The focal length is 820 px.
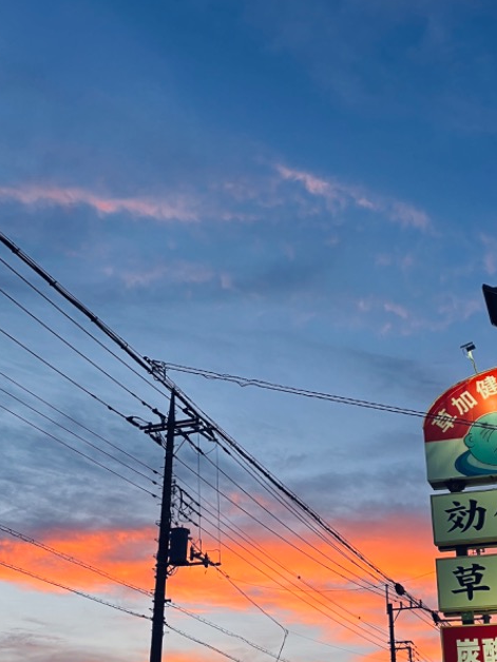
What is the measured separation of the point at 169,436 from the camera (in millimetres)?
26020

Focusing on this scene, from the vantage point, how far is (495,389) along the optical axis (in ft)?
81.5

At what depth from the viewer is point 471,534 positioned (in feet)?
73.7

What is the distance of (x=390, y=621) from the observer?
4515 cm

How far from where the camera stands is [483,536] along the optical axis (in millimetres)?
22369

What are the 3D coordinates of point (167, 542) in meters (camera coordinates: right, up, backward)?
(-2.42, -6.32, -24.30)

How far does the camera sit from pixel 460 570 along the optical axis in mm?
22289

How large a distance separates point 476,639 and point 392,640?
2482 cm

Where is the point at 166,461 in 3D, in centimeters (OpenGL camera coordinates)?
(-258, -410, -2564)

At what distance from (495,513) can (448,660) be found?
4.15m

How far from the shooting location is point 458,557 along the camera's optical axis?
22.5 m

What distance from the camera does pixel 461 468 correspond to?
77.7 ft

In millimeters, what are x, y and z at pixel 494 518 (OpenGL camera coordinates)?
(6864, -5236, -22610)

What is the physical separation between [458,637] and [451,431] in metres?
6.00

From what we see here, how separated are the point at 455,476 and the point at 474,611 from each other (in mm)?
3837

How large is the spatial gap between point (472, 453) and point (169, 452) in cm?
928

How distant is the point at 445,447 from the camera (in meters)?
24.4
